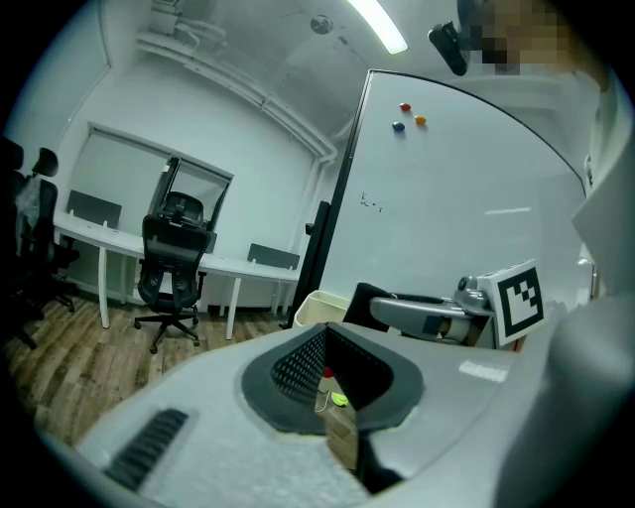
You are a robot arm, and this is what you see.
Operator: How far away does point (209, 259) sit from the point where this was shot?
Robot: 4.3 ft, roughly.
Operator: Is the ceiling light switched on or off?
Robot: The ceiling light is switched on.
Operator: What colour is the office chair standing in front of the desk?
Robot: The office chair is black.
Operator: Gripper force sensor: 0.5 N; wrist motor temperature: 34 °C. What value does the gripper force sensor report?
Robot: The gripper force sensor reports 0.5 N.
Operator: Can you see whether point (350, 201) or the box located at (315, 302) is farther from the camera?
Robot: Point (350, 201) is the farther one.
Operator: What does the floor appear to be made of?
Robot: The floor appears to be made of wood or a wood-effect material.
